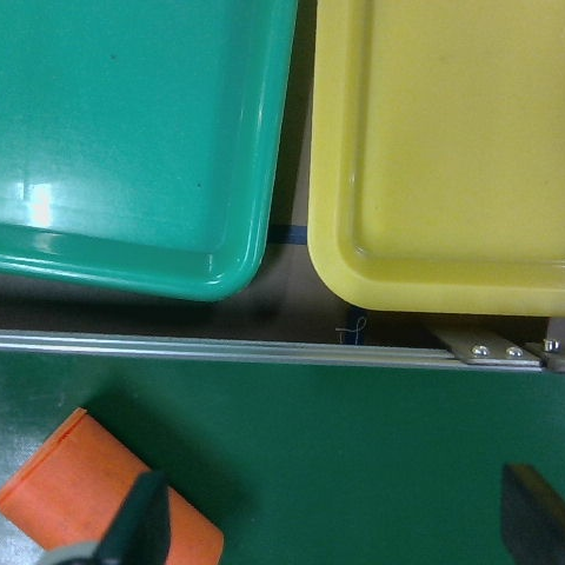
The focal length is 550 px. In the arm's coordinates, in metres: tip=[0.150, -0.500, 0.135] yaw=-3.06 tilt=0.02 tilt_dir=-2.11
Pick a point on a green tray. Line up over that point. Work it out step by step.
Green tray: pixel (95, 138)
Where the gripper would land: (317, 406)
Gap right in the picture ≈ -0.106 m
Gap up in the picture ≈ 0.122 m
Picture right, in the arm's axes = (cos(yaw), sin(yaw)) = (cos(-3.06), sin(-3.06)) = (-0.997, -0.082)
Picture up, in the arm's axes = (-sin(yaw), cos(yaw)) = (0.082, -0.997)
Move = gap right × picture right + gap up × picture up = -0.106 × (-0.997, -0.082) + 0.122 × (0.082, -0.997) = (0.116, -0.113) m
Target = tip + move = (0.150, -0.500) + (0.116, -0.113) = (0.266, -0.613) m
Distance to move = √(0.116² + (-0.113)²) = 0.162 m
Lined up already (within 0.02 m)? 0.162 ≥ 0.02, so no
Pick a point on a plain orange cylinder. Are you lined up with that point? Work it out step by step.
Plain orange cylinder: pixel (67, 493)
Where the gripper would land: (317, 406)
Gap right in the picture ≈ -0.095 m
Gap up in the picture ≈ -0.022 m
Picture right, in the arm's axes = (cos(yaw), sin(yaw)) = (cos(-3.06), sin(-3.06)) = (-0.997, -0.082)
Picture up, in the arm's axes = (-sin(yaw), cos(yaw)) = (0.082, -0.997)
Move = gap right × picture right + gap up × picture up = -0.095 × (-0.997, -0.082) + (-0.022) × (0.082, -0.997) = (0.093, 0.030) m
Target = tip + move = (0.150, -0.500) + (0.093, 0.030) = (0.243, -0.470) m
Distance to move = √(0.093² + 0.030²) = 0.098 m
Lined up (within 0.02 m)? 0.098 ≥ 0.02, so no
